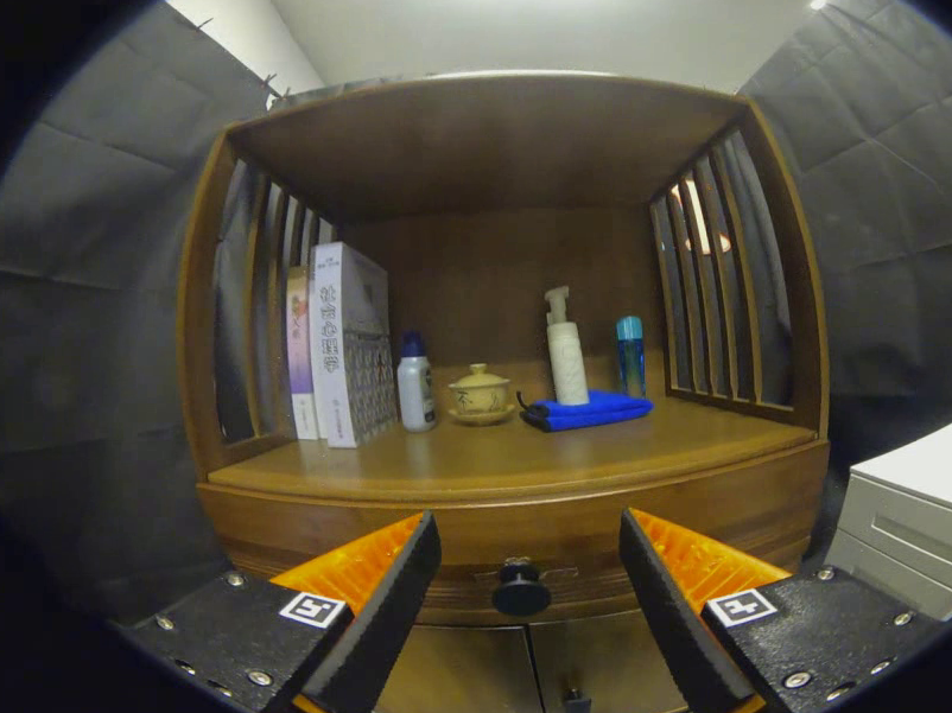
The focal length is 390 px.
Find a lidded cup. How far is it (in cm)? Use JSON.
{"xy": [480, 393], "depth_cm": 46.2}
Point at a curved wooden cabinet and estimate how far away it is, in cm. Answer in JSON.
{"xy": [803, 266], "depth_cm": 26.7}
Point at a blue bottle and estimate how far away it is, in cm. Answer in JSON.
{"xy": [629, 354], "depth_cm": 51.2}
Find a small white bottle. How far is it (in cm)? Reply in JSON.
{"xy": [416, 382], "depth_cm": 44.4}
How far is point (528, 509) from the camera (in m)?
0.239
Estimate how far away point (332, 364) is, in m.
0.363
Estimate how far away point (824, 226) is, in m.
0.819
